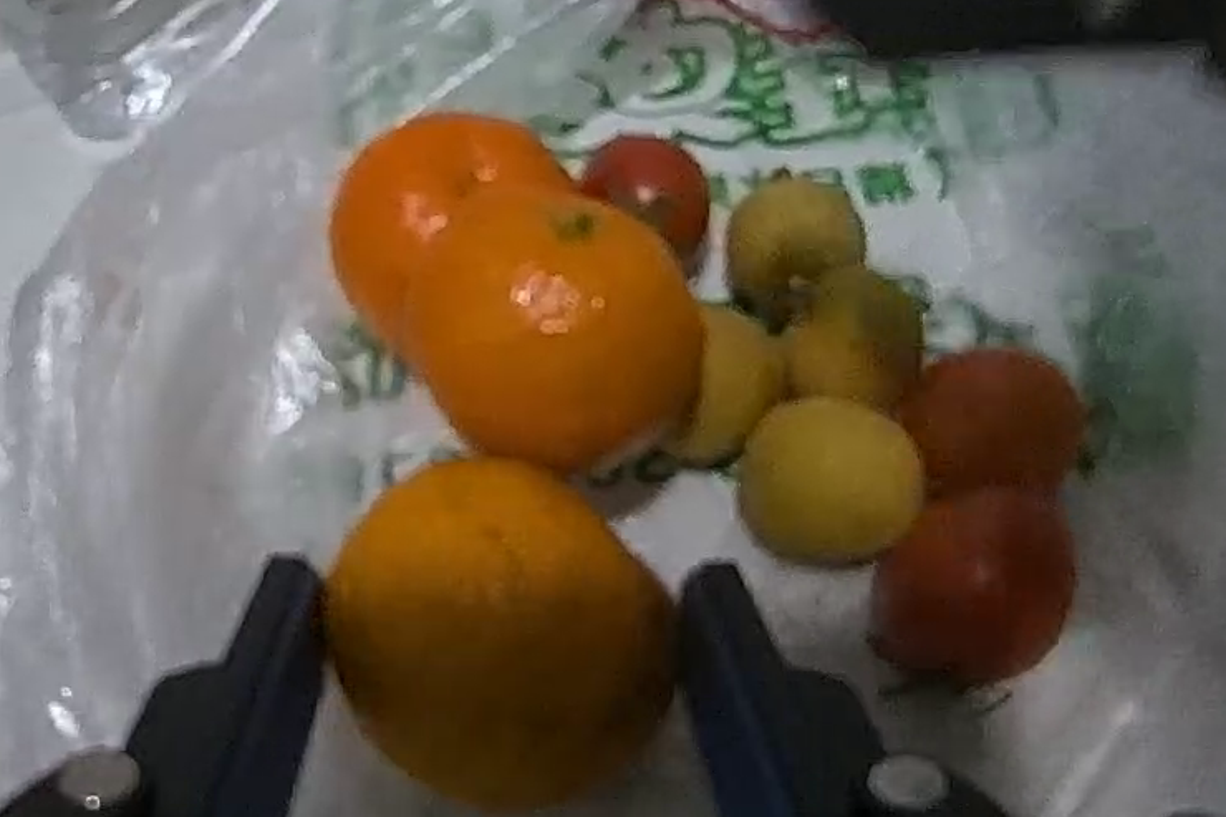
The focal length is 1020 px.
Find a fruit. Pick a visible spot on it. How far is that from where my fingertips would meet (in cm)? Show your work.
Where the fingertips would meet: pixel (492, 600), depth: about 13.1 cm
Fruit: pixel (497, 638), depth: about 10.7 cm
Forward = object depth - fingertip depth = 10.7 - 13.1 = -2.4 cm
Right of the fingertips: about 0.1 cm
Down from the fingertips: about -0.2 cm
Total distance = sqrt(forward^2 + right^2 + down^2) = sqrt((-2.4)^2 + 0.1^2 + (-0.2)^2) = 2.4 cm
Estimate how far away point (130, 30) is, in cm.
23.6
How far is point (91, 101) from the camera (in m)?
0.248
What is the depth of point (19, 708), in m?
0.142
